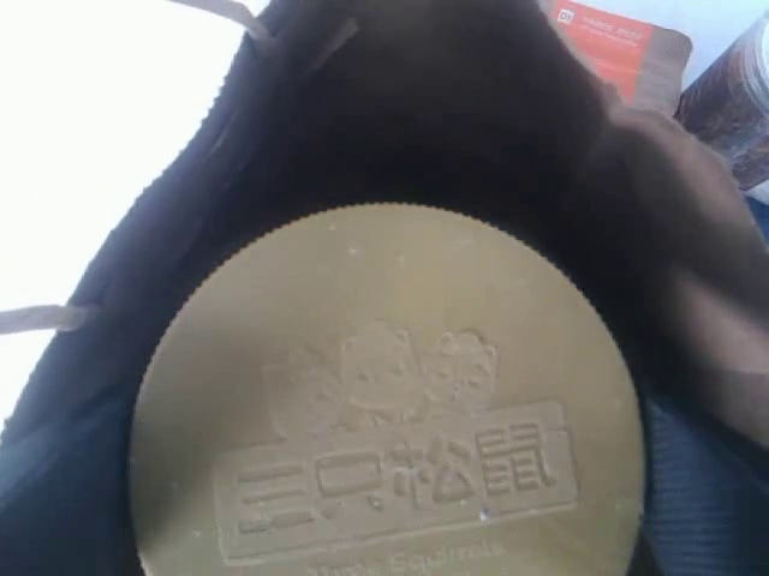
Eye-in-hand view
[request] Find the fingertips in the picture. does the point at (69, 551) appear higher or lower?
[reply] In the picture, the point at (69, 551) appears lower than the fingertips.
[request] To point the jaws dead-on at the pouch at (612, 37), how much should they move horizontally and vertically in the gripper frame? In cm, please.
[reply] Shift 15.2cm right and 7.2cm up.
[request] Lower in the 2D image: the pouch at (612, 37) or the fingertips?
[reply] The fingertips are lower in the 2D image.
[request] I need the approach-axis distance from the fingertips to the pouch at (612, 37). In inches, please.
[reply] 12.9in along the approach axis.
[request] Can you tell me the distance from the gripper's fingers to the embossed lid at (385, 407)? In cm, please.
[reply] Something like 1.8cm.
